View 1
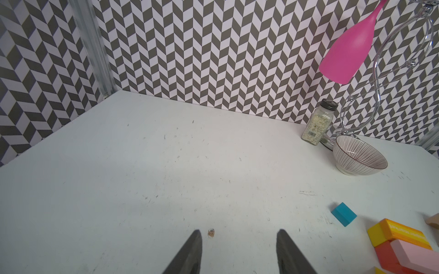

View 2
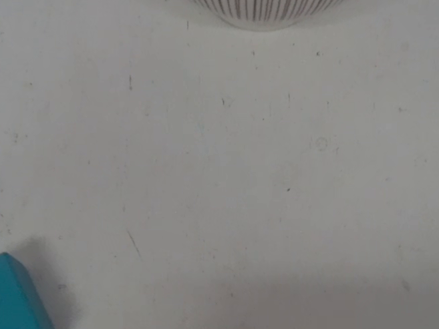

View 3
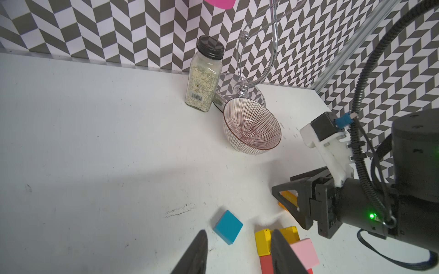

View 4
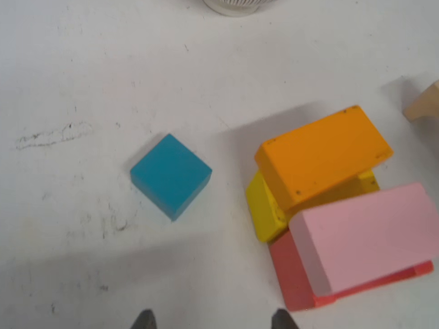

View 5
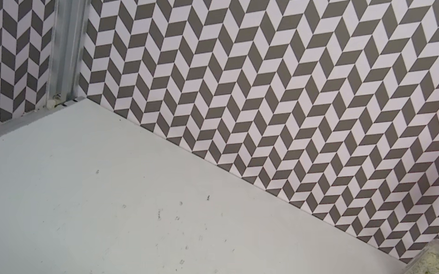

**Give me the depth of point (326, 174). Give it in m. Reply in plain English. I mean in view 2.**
Along the camera's viewing axis, point (326, 174) is 0.158 m out.

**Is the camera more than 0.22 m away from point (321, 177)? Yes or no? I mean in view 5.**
Yes

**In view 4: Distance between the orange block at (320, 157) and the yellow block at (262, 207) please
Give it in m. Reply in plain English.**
Taking depth into account, the orange block at (320, 157) and the yellow block at (262, 207) are 0.035 m apart.

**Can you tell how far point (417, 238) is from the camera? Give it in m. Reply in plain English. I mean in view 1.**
Point (417, 238) appears at a camera distance of 0.238 m.

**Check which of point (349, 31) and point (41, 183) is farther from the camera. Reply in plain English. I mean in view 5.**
Of the two, point (349, 31) and point (41, 183), the farther is point (349, 31).

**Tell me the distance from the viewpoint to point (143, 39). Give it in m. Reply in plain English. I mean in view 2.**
From where the picture was taken, point (143, 39) is about 0.187 m away.

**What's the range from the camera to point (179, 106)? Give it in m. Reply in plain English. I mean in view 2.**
Point (179, 106) lies at roughly 0.173 m from the camera.

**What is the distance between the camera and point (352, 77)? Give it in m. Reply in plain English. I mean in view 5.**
The range from the camera to point (352, 77) is 0.493 m.

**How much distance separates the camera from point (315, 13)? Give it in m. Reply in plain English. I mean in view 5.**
From the lens, point (315, 13) is about 0.479 m away.

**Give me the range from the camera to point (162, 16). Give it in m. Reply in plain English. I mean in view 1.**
From the lens, point (162, 16) is about 0.392 m away.

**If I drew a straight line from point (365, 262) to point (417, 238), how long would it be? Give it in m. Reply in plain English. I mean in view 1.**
Point (365, 262) and point (417, 238) are 0.091 m apart.

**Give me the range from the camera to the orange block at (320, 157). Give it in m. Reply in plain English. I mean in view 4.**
The distance from the camera to the orange block at (320, 157) comes out to 0.136 m.

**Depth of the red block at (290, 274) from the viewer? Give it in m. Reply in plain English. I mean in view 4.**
Along the camera's viewing axis, the red block at (290, 274) is 0.138 m out.

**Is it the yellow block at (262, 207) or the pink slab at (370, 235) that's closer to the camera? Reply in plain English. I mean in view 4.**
For the yellow block at (262, 207) versus the pink slab at (370, 235), closer to the camera is the pink slab.

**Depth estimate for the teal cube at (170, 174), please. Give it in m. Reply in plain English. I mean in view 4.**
Along the camera's viewing axis, the teal cube at (170, 174) is 0.149 m out.

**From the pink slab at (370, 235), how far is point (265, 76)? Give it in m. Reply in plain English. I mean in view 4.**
Measured in 3D, the distance from the pink slab at (370, 235) to point (265, 76) is 0.122 m.

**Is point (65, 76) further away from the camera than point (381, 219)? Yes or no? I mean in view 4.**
Yes

